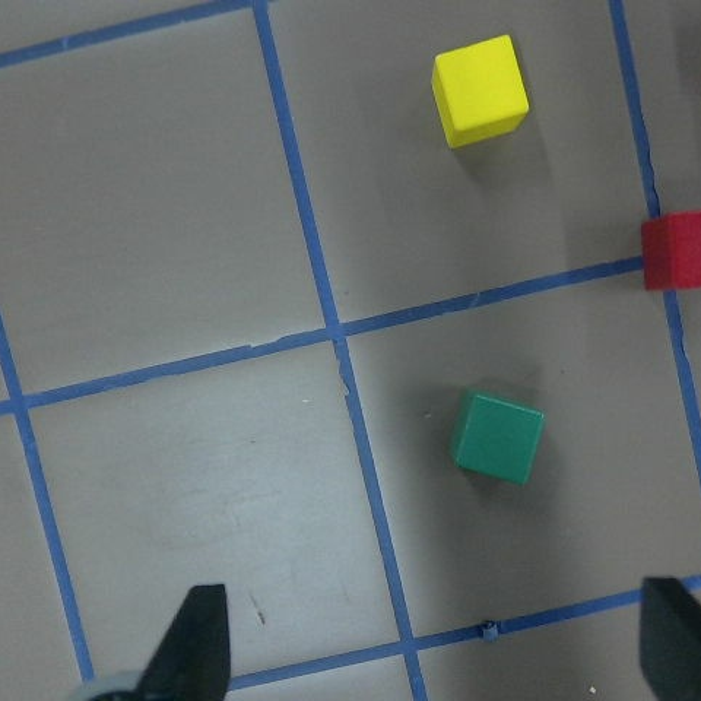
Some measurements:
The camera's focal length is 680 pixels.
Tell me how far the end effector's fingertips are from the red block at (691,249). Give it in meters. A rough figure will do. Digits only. 0.35
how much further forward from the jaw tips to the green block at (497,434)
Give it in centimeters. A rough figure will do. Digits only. 28
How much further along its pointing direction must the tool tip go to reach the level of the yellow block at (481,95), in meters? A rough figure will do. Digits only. 0.29
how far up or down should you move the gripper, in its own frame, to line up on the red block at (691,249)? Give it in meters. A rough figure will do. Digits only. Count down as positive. -0.09
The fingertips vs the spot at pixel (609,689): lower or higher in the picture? higher
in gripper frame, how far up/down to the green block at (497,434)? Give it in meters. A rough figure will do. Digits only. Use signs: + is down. 0.03
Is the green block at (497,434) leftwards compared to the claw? nope
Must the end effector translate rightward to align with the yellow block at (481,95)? yep
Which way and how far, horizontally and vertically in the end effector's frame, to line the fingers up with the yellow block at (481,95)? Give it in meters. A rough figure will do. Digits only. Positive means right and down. (0.05, -0.19)
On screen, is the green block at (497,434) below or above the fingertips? above
